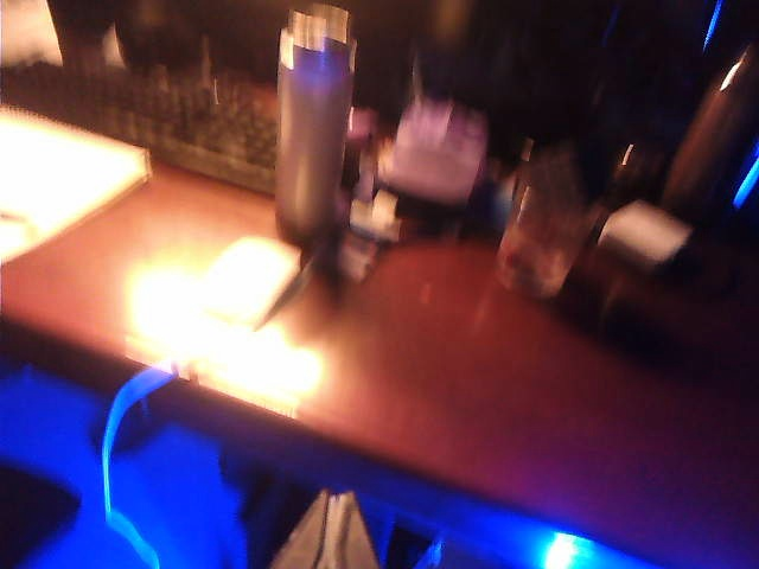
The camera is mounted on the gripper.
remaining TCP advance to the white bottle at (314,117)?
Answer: 43.0 cm
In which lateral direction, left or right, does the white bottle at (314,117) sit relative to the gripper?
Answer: left
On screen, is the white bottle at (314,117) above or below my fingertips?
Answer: above
